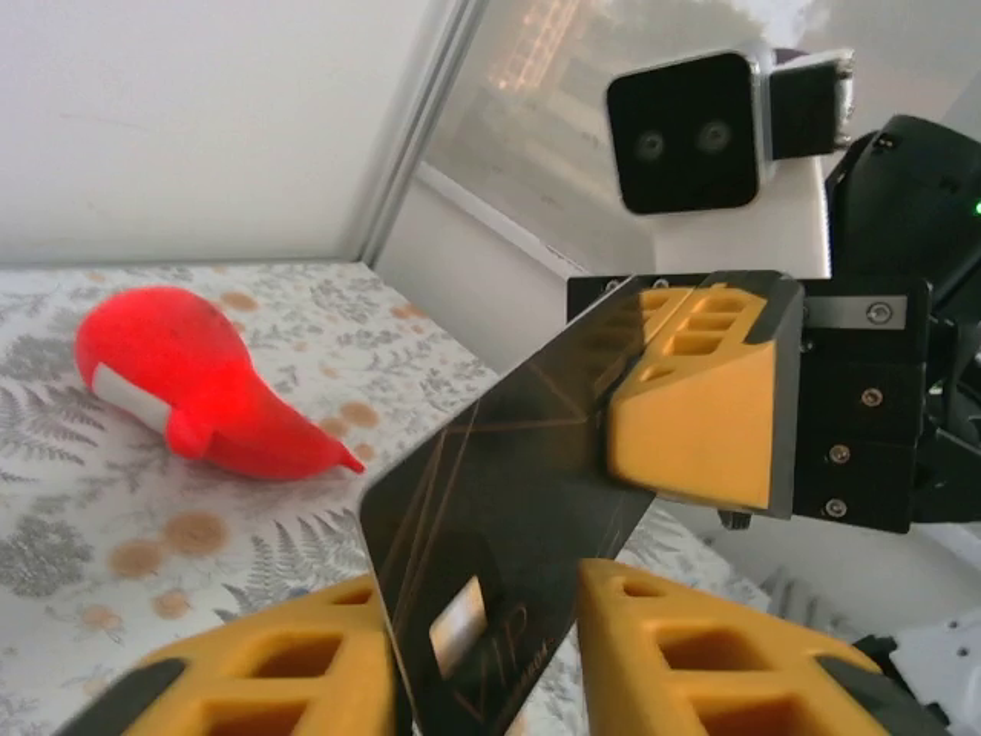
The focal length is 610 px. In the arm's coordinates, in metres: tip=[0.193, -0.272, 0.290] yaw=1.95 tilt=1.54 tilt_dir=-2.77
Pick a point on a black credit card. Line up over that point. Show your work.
Black credit card: pixel (506, 491)
Spot straight below the gripper: (496, 593)
Error right in the image ~ -0.006 m
Error up in the image ~ 0.004 m
Image right, in the arm's axes = (cos(yaw), sin(yaw)) = (cos(1.95), sin(1.95)) = (-0.370, 0.929)
Image up, in the arm's axes = (-sin(yaw), cos(yaw)) = (-0.929, -0.370)
Move = error right * image right + error up * image up = -0.006 * (-0.370, 0.929) + 0.004 * (-0.929, -0.370) = (-0.001, -0.007) m
New position = tip + move = (0.193, -0.272) + (-0.001, -0.007) = (0.192, -0.279) m
Length of the move = sqrt((-0.001)**2 + (-0.007)**2) = 0.007 m
Lined up to begin with (within 0.02 m)? 0.007 < 0.02, so yes
